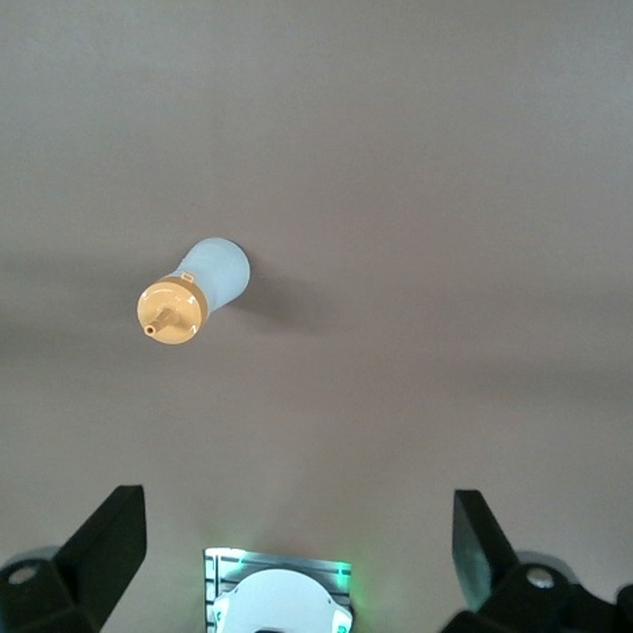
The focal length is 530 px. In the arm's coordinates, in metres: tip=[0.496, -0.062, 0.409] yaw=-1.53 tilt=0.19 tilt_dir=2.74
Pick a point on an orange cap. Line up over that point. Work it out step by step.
Orange cap: pixel (174, 307)
Where the gripper would land: (355, 257)
Error right in the image ≈ -0.137 m
Error up in the image ≈ -0.009 m
Image right, in the arm's axes = (cos(yaw), sin(yaw)) = (cos(-1.53), sin(-1.53)) = (0.041, -0.999)
Image up, in the arm's axes = (-sin(yaw), cos(yaw)) = (0.999, 0.041)
Move = error right × image right + error up × image up = -0.137 × (0.041, -0.999) + (-0.009) × (0.999, 0.041) = (-0.015, 0.136) m
New position = tip + move = (0.496, -0.062) + (-0.015, 0.136) = (0.481, 0.074) m
Length of the move = √((-0.015)² + 0.136²) = 0.137 m
Lined up before moving (within 0.02 m)? 0.137 ≥ 0.02, so no
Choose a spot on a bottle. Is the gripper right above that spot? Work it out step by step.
Bottle: pixel (213, 274)
Where the gripper would land: (355, 257)
Error right in the image ≈ -0.126 m
Error up in the image ≈ 0.001 m
Image right, in the arm's axes = (cos(yaw), sin(yaw)) = (cos(-1.53), sin(-1.53)) = (0.041, -0.999)
Image up, in the arm's axes = (-sin(yaw), cos(yaw)) = (0.999, 0.041)
Move = error right × image right + error up × image up = -0.126 × (0.041, -0.999) + 0.001 × (0.999, 0.041) = (-0.004, 0.126) m
New position = tip + move = (0.496, -0.062) + (-0.004, 0.126) = (0.492, 0.064) m
Length of the move = √((-0.004)² + 0.126²) = 0.126 m
Lined up (within 0.02 m)? 0.126 ≥ 0.02, so no
